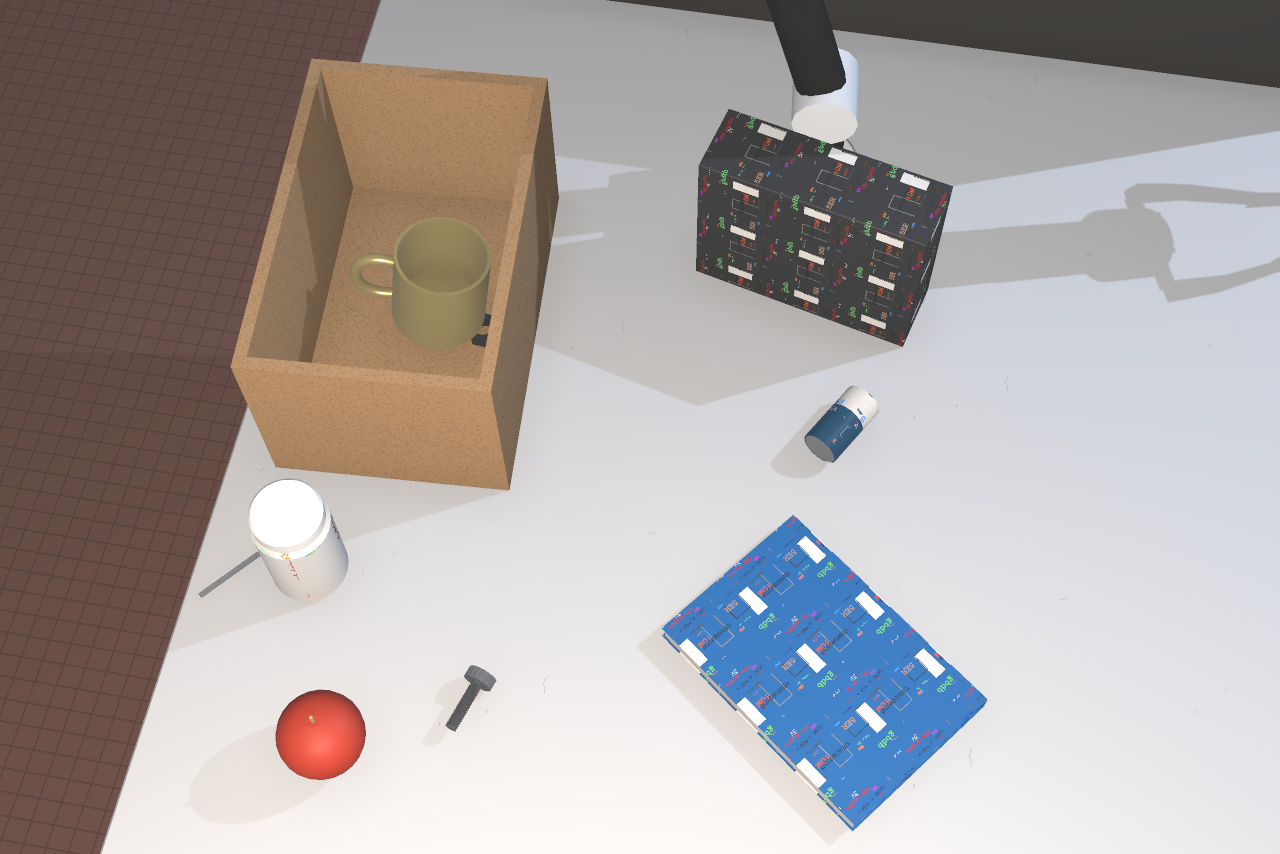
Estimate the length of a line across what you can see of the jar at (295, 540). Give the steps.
True size ≈ 6.0 cm
Endpoints: (262, 557), (334, 521)
Size in pixels = √((334 − 262)² + (557 − 521)²) = 80 px
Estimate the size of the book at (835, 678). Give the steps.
True size ≈ 21.5 cm
Endpoints: (729, 569), (920, 765)
Size in pixels = √((920 − 729)² + (765 − 569)²) = 274 px
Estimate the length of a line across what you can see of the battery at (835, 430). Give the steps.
True size ≈ 6.7 cm
Endpoints: (815, 453), (868, 394)
Size in pixels = √((868 − 815)² + (453 − 394)²) = 79 px
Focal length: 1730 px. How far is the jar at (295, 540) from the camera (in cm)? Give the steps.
Distance from the camera = focal length × true size ÷ size in pixels = 1730 × 6.0 ÷ 80 = 129.8 cm
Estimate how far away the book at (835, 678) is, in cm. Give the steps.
Distance from the camera = focal length × true size ÷ size in pixels = 1730 × 21.5 ÷ 274 = 135.7 cm
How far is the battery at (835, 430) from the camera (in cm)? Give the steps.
Distance from the camera = focal length × true size ÷ size in pixels = 1730 × 6.7 ÷ 79 = 146.7 cm
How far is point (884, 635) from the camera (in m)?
1.362
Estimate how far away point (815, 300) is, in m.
1.501
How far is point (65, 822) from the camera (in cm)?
213.2
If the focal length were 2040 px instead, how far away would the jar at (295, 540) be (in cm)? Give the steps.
Distance from the camera = focal length × true size ÷ size in pixels = 2040 × 6.0 ÷ 80 = 153.0 cm
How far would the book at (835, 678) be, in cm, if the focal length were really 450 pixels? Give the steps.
Distance from the camera = focal length × true size ÷ size in pixels = 450 × 21.5 ÷ 274 = 35.3 cm
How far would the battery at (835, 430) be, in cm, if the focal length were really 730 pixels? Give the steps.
Distance from the camera = focal length × true size ÷ size in pixels = 730 × 6.7 ÷ 79 = 61.9 cm
